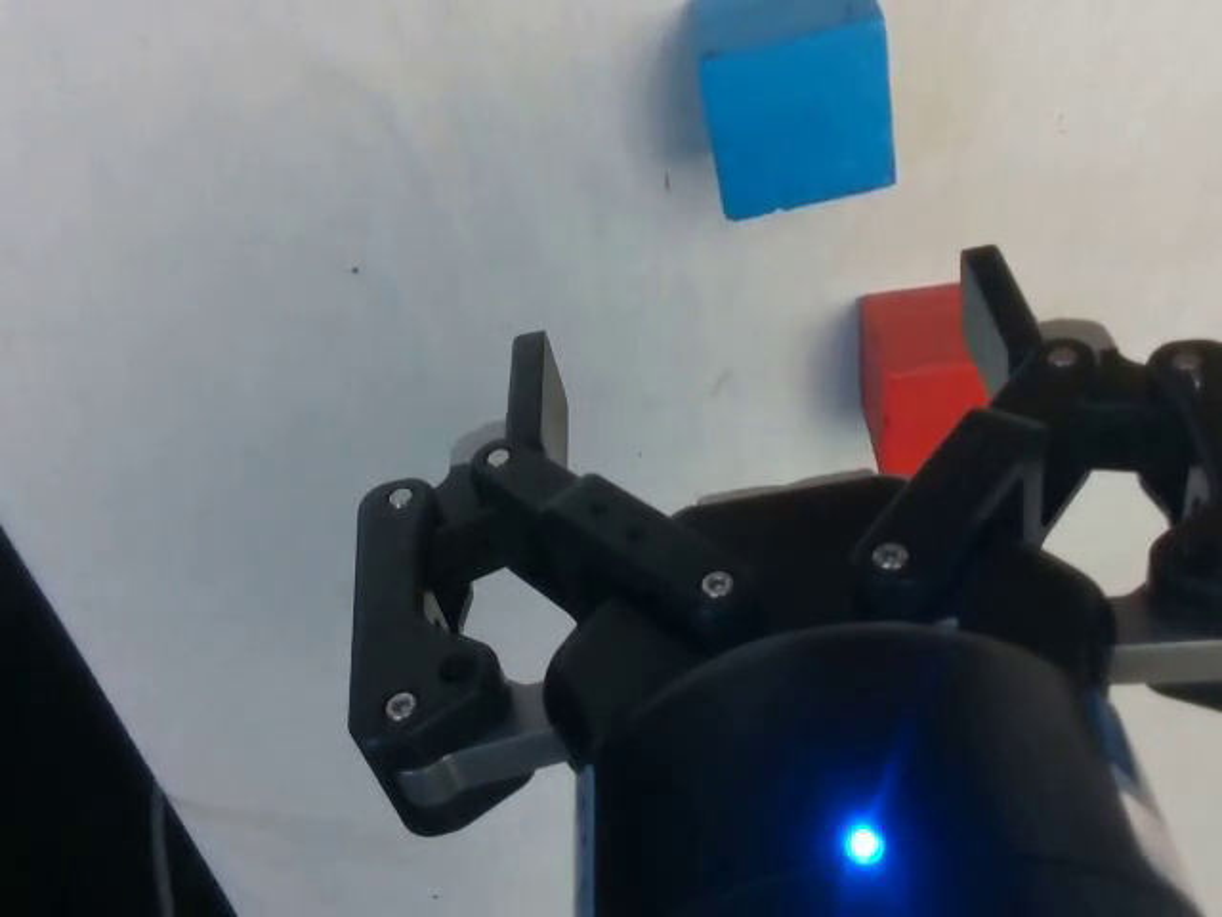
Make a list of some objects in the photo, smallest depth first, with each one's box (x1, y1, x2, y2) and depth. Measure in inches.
- blue cube: [695, 0, 895, 220]; 12.4 in
- red cube: [859, 285, 987, 476]; 14.8 in

